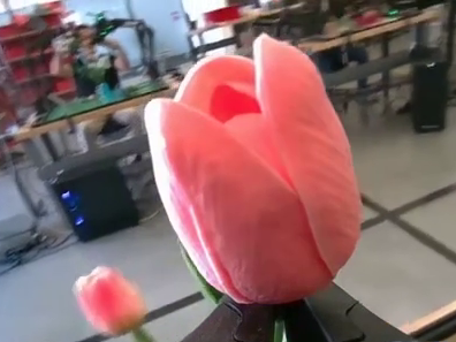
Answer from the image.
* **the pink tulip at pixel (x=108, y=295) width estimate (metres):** 0.04
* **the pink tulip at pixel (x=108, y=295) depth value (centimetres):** 23
